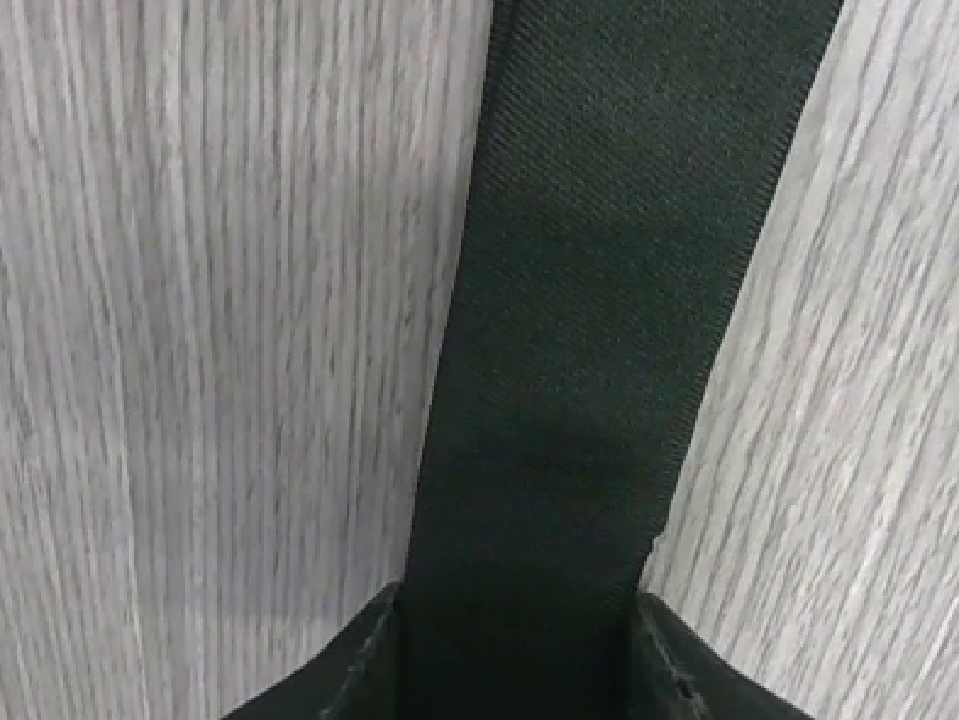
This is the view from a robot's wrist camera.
Should you shift left or right to be lined up with the black fabric at 664,30?
Right.
